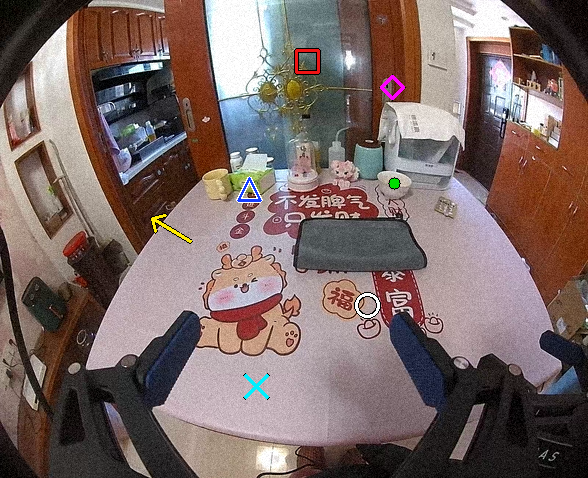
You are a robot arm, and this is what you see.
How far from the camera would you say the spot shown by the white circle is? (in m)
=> It's 0.408 m away.
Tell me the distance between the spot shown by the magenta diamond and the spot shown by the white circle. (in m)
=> Looks like 0.783 m.
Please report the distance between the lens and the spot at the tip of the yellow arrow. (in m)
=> 1.485 m from the camera.
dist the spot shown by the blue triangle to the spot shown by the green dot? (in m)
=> Straight line: 0.491 m.
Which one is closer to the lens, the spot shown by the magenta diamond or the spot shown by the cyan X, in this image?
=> The spot shown by the cyan X, it seems.
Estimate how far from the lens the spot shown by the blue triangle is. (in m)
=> Depth: 0.756 m.
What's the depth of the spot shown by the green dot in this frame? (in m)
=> The spot shown by the green dot sits about 0.662 m away.
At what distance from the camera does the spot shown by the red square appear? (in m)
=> 0.618 m from the camera.
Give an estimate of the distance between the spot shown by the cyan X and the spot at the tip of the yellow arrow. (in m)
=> About 1.617 m, straight-line.
